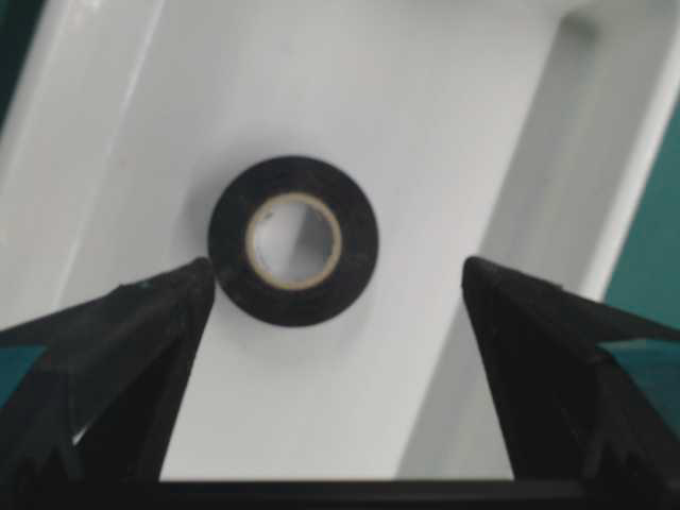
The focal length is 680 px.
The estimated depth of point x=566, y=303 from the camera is 4.9 inches.
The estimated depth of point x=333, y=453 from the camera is 11.4 inches.
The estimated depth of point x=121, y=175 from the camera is 11.3 inches.
